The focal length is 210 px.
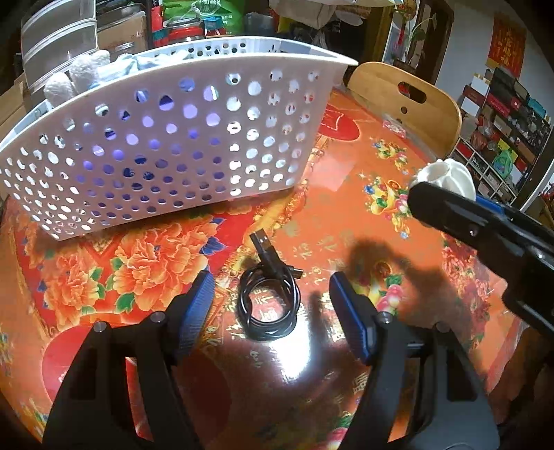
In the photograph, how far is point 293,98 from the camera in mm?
107

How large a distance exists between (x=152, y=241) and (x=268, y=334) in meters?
0.115

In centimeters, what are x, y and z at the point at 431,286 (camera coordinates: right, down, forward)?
(14.6, 6.0, 14.6)

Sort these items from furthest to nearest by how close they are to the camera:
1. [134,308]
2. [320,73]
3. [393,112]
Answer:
1. [393,112]
2. [134,308]
3. [320,73]

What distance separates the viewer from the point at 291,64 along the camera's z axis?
8.6 cm

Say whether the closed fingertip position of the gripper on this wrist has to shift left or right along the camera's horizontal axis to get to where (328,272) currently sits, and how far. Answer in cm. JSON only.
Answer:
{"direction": "right", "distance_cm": 4.3}

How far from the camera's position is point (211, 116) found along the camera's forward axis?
98 millimetres

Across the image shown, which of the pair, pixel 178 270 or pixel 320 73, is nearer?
pixel 320 73

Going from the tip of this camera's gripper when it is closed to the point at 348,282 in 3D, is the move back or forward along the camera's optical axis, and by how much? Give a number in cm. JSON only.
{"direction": "back", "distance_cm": 3.0}

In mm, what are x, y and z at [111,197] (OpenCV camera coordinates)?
(-107, -15, 114)

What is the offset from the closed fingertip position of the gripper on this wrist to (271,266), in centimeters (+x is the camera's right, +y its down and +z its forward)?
(0.1, -0.6, 0.0)

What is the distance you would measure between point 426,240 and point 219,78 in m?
0.226

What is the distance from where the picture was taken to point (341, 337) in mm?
123

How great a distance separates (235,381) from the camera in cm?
10.2

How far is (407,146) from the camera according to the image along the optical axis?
0.984ft

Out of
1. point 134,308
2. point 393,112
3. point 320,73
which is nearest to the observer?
point 320,73

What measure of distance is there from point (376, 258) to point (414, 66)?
250.7cm

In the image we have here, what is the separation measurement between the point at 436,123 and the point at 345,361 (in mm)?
636

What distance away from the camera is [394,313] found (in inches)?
5.21

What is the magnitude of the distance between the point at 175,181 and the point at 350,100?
445 millimetres

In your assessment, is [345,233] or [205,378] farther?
[345,233]

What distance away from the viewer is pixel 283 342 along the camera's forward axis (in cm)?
12.0

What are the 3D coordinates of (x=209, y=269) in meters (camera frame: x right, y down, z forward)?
(-0.044, 0.036, 0.146)

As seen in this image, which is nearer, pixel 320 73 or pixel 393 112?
pixel 320 73

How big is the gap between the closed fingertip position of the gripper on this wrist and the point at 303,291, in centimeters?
3.0

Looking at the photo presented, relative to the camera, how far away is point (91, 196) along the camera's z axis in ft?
0.342

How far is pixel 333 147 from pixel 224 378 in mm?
272
